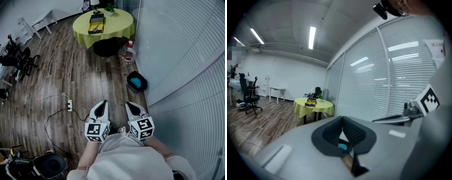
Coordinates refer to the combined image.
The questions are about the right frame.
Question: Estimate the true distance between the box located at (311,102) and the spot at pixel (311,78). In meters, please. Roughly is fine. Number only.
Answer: 2.62

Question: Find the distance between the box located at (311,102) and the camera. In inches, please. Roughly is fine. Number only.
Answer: 44

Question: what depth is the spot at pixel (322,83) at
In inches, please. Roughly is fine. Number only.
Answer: 138

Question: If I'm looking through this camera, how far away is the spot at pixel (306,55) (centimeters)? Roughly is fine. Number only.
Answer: 277

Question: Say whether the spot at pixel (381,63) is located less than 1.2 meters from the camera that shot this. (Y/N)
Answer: Y.

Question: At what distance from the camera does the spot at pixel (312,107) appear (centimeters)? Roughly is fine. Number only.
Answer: 88

